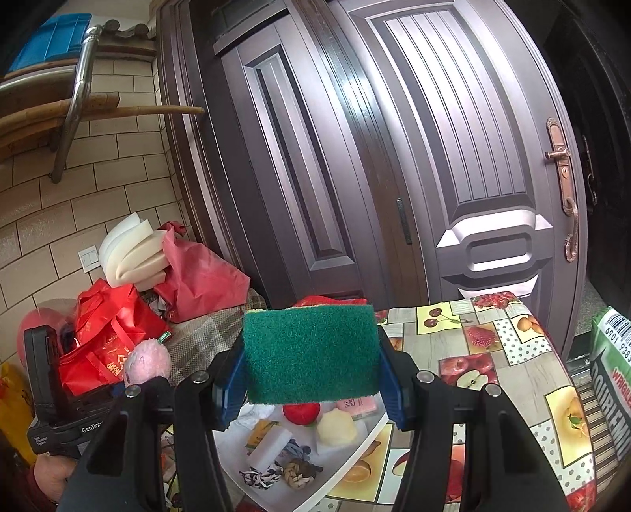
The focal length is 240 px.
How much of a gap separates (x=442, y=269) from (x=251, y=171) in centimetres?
89.9

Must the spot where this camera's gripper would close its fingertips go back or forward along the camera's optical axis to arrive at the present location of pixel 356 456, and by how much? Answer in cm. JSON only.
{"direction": "forward", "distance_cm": 15.6}

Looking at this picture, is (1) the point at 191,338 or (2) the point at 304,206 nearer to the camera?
(1) the point at 191,338

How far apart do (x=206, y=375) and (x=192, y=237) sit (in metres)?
1.084

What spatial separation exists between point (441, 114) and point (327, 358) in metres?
0.898

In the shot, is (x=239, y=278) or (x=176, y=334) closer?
(x=176, y=334)

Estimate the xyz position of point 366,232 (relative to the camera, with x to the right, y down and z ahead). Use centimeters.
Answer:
(20.3, -12.6, 89.1)

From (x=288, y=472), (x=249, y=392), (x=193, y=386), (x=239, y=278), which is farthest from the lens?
(x=239, y=278)

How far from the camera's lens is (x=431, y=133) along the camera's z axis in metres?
0.681

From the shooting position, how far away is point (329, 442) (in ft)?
1.031

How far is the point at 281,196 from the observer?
1002 millimetres

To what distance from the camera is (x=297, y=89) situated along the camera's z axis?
793 mm

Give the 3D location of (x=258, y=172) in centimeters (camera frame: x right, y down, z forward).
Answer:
(-23.8, -41.5, 100.3)

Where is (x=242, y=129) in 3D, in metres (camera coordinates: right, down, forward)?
(-0.322, -0.629, 0.956)

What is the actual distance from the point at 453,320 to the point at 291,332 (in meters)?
0.599

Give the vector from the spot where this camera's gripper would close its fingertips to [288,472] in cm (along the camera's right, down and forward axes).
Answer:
(-3.9, 28.5, 14.9)

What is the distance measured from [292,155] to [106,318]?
2.875 feet

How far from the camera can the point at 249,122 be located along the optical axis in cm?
92.9

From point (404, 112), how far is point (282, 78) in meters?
0.529

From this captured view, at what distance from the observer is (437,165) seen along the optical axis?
714mm

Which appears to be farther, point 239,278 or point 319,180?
point 319,180

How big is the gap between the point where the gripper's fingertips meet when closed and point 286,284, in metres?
0.999

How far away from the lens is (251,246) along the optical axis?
947 millimetres

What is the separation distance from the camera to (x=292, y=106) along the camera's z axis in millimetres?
832

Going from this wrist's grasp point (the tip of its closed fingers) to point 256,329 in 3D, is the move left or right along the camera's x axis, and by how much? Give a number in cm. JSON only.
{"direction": "left", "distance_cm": 2.5}

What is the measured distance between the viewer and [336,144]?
0.812m

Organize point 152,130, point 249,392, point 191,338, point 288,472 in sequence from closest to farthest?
1. point 249,392
2. point 288,472
3. point 191,338
4. point 152,130
